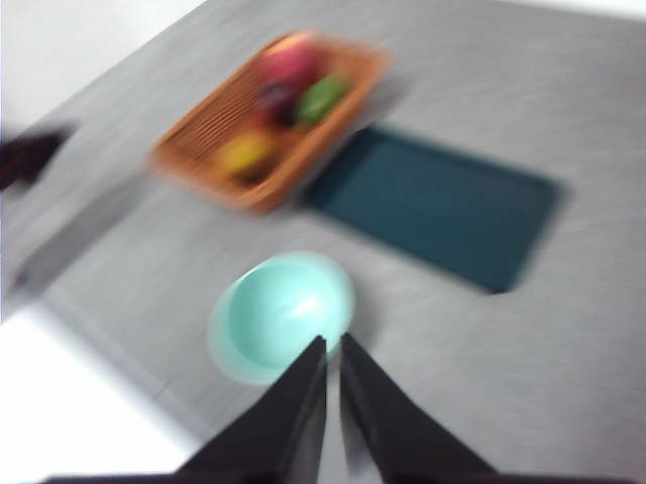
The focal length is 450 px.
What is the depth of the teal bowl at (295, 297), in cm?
46.1
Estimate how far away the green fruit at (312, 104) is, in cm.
59.2
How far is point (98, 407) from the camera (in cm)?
44.4
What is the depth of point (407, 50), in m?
0.71
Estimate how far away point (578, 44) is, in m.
0.65
